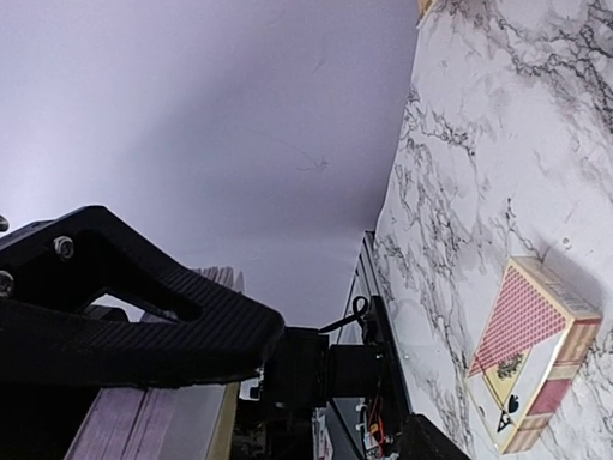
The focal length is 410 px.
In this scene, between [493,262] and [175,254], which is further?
[175,254]

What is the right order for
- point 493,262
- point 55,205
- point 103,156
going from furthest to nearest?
point 55,205
point 103,156
point 493,262

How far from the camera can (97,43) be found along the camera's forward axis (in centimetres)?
42.4

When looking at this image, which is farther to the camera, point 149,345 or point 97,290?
point 97,290

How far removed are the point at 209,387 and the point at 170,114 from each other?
0.477 meters

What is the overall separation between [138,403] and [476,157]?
293 millimetres

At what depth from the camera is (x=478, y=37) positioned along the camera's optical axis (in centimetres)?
28.5

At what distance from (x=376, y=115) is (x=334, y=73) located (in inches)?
3.08

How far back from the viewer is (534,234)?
0.218 m

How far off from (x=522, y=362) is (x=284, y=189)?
0.425 metres

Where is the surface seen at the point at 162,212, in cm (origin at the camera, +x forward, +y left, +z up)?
(57.1, 20.7, 2.6)

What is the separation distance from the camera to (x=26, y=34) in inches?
15.64

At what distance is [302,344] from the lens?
41.7cm

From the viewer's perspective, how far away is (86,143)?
49.7 centimetres

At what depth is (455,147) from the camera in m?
0.333

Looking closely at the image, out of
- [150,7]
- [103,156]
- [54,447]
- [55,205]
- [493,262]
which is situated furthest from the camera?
[55,205]

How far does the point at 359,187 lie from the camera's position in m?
0.574

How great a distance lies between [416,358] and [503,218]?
0.180 metres

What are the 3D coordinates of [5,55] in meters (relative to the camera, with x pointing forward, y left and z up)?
(0.406, 0.389, 0.234)

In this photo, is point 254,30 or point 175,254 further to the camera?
point 175,254

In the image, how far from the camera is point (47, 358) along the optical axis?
0.064m

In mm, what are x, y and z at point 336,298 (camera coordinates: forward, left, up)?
(693, -51, -116)

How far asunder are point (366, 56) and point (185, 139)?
0.829 feet
